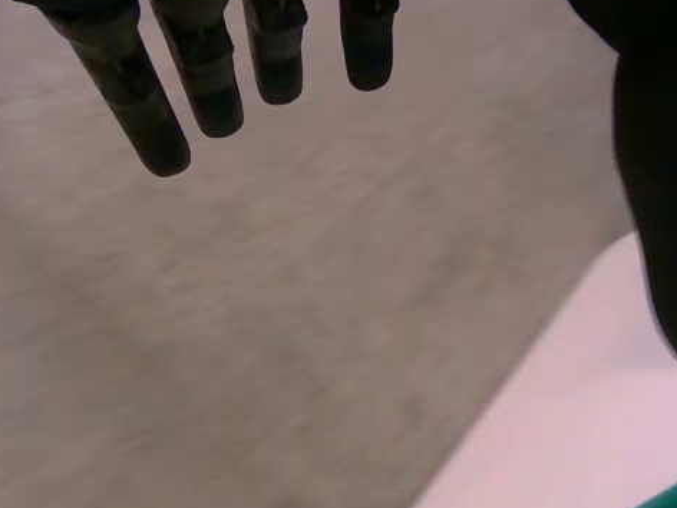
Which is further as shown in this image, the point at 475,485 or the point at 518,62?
the point at 518,62

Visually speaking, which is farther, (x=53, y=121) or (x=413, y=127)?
(x=413, y=127)

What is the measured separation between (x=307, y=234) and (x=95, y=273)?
0.239 metres

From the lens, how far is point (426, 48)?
2.912 feet

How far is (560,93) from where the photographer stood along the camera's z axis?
965mm

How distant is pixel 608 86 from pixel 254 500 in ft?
3.062

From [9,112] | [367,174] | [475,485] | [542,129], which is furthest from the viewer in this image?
[542,129]

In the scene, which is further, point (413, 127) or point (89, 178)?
point (413, 127)

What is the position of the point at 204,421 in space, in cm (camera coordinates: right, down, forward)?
(-13.7, 17.2, 57.8)

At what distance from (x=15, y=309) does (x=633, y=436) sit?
1.842 feet

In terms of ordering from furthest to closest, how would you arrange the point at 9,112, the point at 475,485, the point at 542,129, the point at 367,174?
the point at 542,129 > the point at 367,174 > the point at 9,112 > the point at 475,485

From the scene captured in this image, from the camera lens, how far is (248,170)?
2.305 ft

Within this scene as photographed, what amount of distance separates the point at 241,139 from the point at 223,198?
3.37 inches

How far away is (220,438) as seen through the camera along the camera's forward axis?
22.72 inches

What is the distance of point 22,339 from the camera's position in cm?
55.2

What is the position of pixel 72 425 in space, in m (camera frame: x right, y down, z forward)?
(-0.250, 0.162, 0.538)

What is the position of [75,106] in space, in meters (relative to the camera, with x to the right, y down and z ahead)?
(-0.290, -0.162, 0.657)

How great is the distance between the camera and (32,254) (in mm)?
584

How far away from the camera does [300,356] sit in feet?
2.093

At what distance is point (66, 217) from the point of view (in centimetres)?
60.9

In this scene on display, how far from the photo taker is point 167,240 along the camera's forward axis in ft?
2.088

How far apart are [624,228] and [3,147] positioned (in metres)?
0.874

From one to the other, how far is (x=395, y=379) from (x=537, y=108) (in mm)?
543
